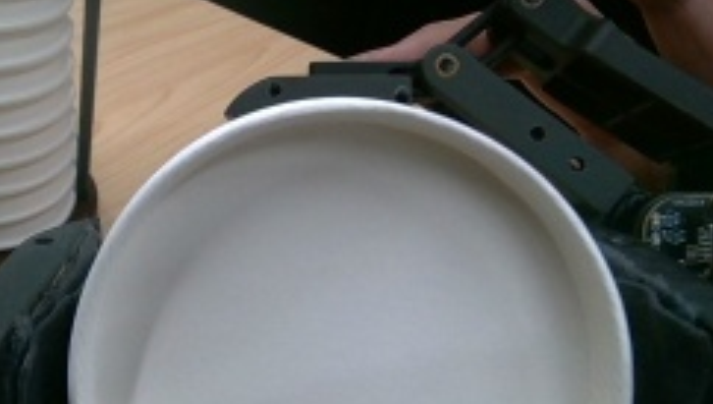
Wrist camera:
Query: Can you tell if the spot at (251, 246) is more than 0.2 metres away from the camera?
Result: no
